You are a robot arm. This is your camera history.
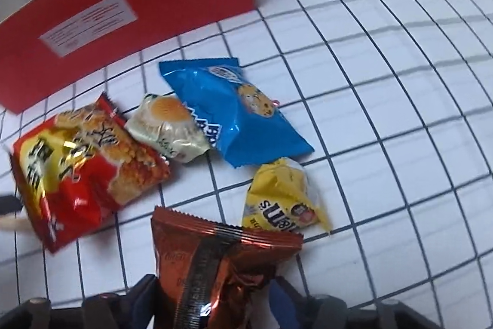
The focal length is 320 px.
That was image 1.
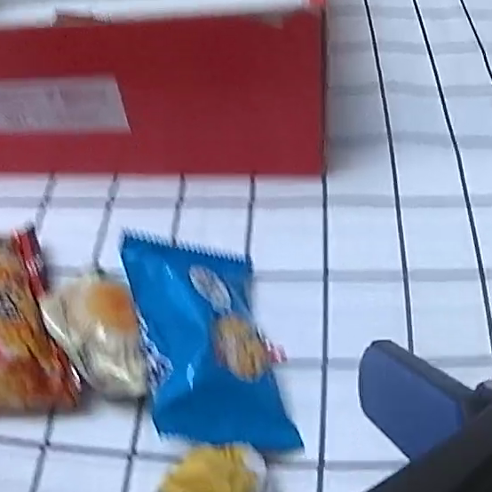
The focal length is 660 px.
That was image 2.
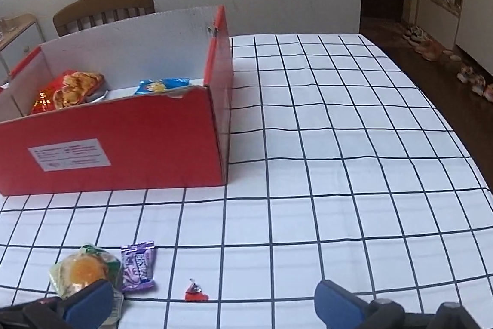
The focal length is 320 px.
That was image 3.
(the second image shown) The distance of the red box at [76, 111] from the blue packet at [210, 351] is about 15.8cm.
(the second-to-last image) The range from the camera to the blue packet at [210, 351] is 23.7cm.
